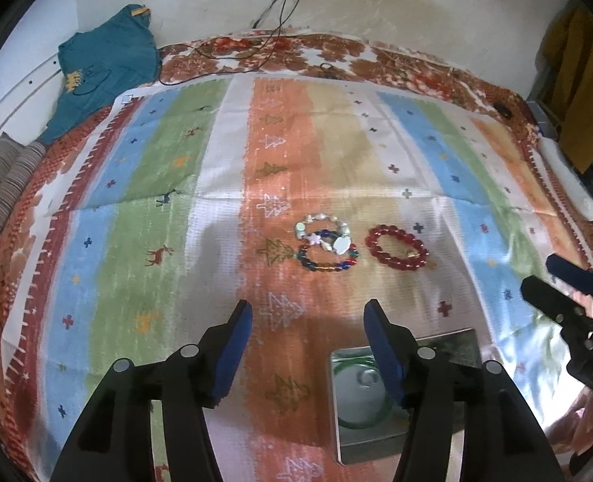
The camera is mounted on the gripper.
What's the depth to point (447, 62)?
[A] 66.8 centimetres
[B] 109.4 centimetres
[A] 66.8 centimetres
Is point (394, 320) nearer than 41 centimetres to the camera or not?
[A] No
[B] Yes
[B] Yes
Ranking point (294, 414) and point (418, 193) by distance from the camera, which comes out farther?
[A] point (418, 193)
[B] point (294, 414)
[A] point (418, 193)
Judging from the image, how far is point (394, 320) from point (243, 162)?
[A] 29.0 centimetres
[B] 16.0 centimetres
[A] 29.0 centimetres
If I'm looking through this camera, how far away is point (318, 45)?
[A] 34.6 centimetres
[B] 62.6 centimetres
[B] 62.6 centimetres
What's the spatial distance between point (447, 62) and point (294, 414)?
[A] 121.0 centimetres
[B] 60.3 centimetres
[A] 121.0 centimetres
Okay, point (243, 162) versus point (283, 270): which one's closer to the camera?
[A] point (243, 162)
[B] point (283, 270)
[B] point (283, 270)
